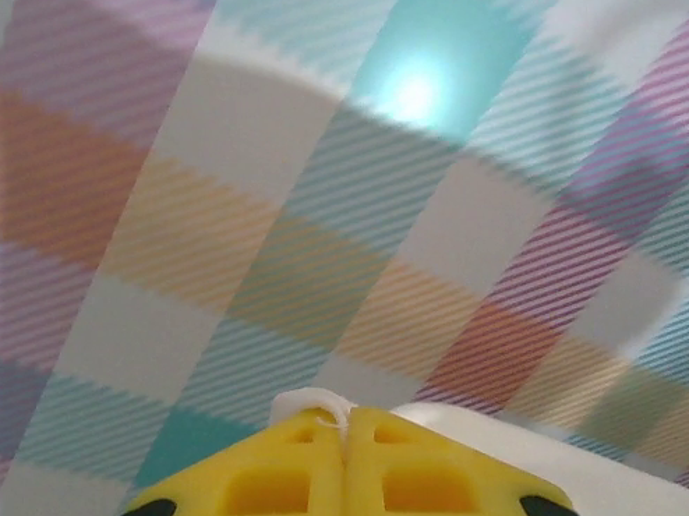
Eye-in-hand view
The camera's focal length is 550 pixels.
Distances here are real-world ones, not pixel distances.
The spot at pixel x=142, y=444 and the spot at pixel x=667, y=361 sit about 17.9 inches from each other.
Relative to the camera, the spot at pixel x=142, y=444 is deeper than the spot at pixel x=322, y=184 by 2.8 inches.
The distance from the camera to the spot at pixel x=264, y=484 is 2.9 inches.
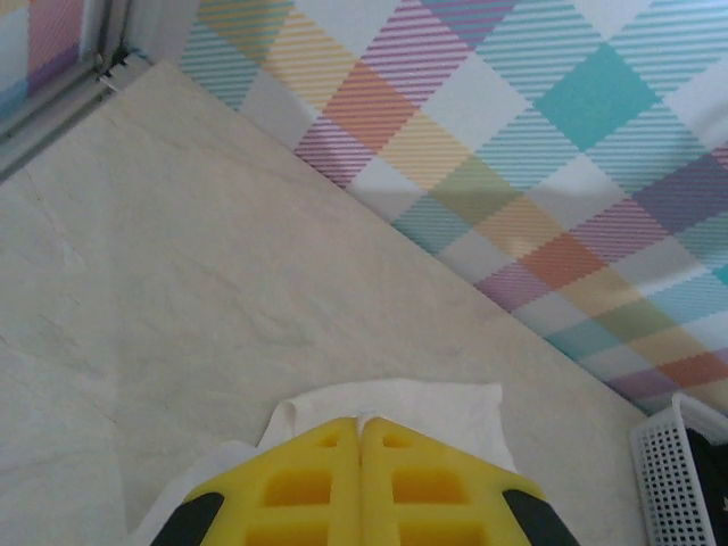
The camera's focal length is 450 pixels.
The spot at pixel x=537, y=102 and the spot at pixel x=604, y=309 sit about 14.6 inches from each other.
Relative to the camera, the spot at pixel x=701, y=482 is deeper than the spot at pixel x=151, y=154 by 7.6 inches.
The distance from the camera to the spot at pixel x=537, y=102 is 18.9 inches.
